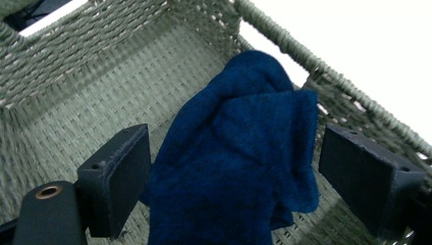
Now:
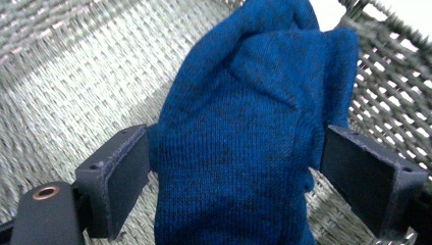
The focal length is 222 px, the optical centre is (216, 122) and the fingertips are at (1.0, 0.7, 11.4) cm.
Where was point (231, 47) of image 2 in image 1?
[212, 109]
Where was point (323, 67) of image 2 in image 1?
[290, 124]
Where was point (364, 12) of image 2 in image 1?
[323, 77]
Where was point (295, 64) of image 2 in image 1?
[265, 124]
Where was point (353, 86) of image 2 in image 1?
[314, 140]
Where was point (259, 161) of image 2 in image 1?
[230, 209]
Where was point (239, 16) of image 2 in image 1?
[217, 86]
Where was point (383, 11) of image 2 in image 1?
[335, 80]
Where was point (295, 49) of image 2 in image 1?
[265, 110]
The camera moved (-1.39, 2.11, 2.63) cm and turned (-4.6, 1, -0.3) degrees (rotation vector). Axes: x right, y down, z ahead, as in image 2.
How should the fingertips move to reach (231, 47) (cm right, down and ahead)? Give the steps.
In image 1: (212, 109)
Lens distortion: small
Corrected for the turn = (212, 109) rotated by (4.6, -1, 0.3) degrees = (208, 91)
Shift in y = 91 - 47 = 44 px
Pixels from centre = 91 - 122 = -31 px
Depth = (focal length · move down - pixels from centre · move ahead) / shift = (222 · 2.11 - (-31) · 2.63) / 44 = (468.42 - (-81.53)) / 44 = 549.95 / 44 = 12.5 cm
Right of the camera = (x - centre x) · depth / focal length = (231 - 216) · 12.5 / 222 = 0.8 cm
Down from the camera = (y - centre y) · depth / focal length = (47 - 122) · 12.5 / 222 = -4.2 cm
Offset = (right, down, depth) - fingertips = (0.8, -4.2, 12.5) - (1.0, 0.7, 11.4) = (-0.2, -4.9, 1.1) cm
If I closed now, would that point be between the fingertips? no
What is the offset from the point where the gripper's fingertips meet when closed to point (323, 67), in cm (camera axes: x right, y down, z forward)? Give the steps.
In image 1: (290, 124)
Lens distortion: small
Corrected for the turn = (290, 124) rotated by (4.6, -1, 0.3) degrees = (286, 107)
Shift in y = 107 - 67 = 40 px
Pixels from centre = 107 - 122 = -15 px
Depth = (focal length · move down - pixels from centre · move ahead) / shift = (222 · 2.11 - (-15) · 2.63) / 40 = (468.42 - (-39.45)) / 40 = 507.87 / 40 = 12.7 cm
Right of the camera = (x - centre x) · depth / focal length = (323 - 216) · 12.7 / 222 = 6.1 cm
Down from the camera = (y - centre y) · depth / focal length = (67 - 122) · 12.7 / 222 = -3.1 cm
Offset = (right, down, depth) - fingertips = (6.1, -3.1, 12.7) - (1.0, 0.7, 11.4) = (5.1, -3.8, 1.3) cm
If I closed now, would that point be between the fingertips? no
